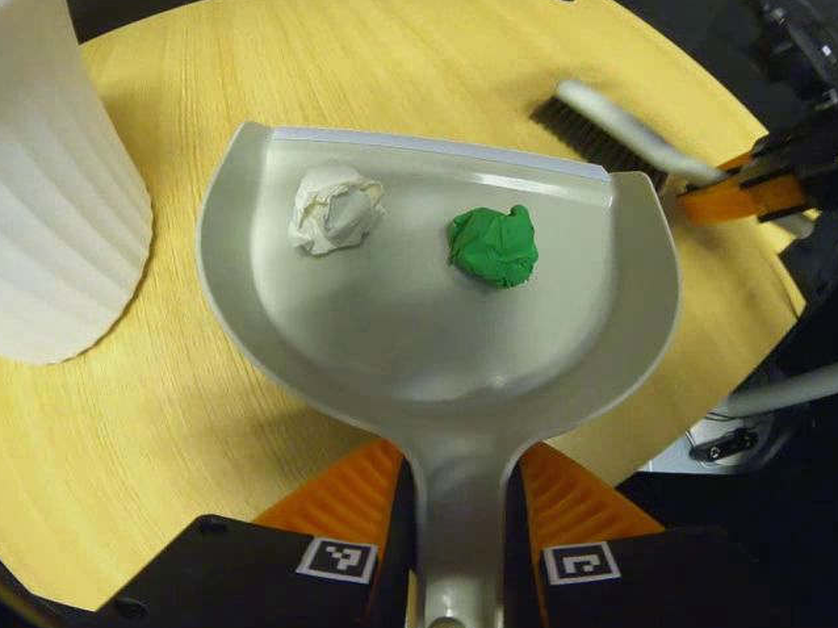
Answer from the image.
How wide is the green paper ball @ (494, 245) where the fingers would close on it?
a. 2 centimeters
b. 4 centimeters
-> b. 4 centimeters
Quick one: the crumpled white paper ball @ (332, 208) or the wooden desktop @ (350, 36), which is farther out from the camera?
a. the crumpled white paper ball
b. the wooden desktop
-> b. the wooden desktop
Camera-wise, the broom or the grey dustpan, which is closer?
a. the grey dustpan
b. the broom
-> a. the grey dustpan
